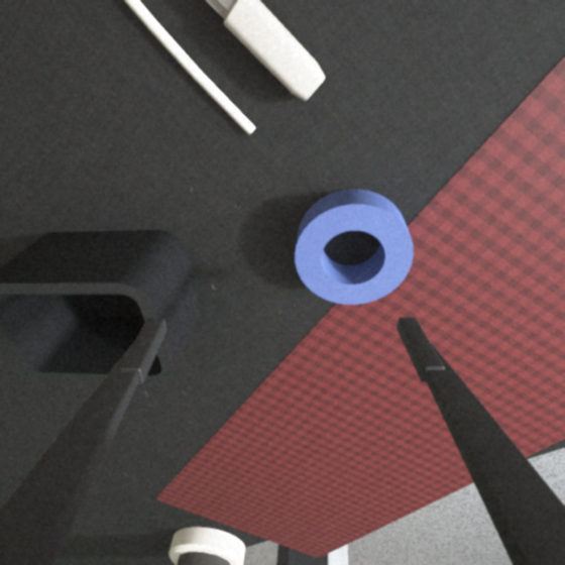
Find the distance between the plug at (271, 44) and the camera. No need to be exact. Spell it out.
six inches
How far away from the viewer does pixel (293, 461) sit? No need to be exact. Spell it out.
thirteen inches
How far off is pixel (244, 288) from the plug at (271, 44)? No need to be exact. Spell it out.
five inches
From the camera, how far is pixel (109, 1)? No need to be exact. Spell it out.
six inches
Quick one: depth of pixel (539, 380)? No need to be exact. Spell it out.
ten inches
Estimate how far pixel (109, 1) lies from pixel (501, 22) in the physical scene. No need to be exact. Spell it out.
six inches
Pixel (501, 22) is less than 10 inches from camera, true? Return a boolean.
true
